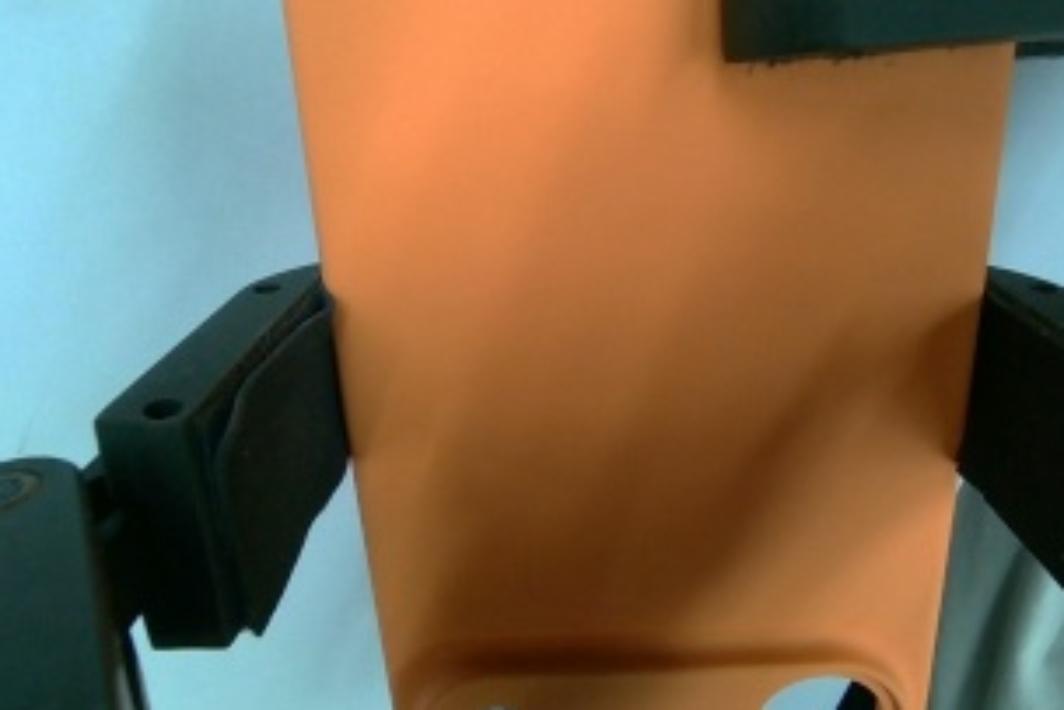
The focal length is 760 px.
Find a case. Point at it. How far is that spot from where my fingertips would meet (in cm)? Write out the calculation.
Where the fingertips would meet: at (632, 275), depth ≈ 10.8 cm
Case: at (645, 239), depth ≈ 7.8 cm
Ahead = object depth − fingertip depth = 7.8 − 10.8 = -3.0 cm
Right of the fingertips ≈ 0.0 cm
Down from the fingertips ≈ -0.2 cm
Straight-line distance = √(ahead² + right² + down²) = √((-3.0)² + 0.0² + (-0.2)²) = 3.0 cm
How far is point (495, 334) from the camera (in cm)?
8.1
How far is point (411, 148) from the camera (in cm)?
7.5
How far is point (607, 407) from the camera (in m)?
0.083
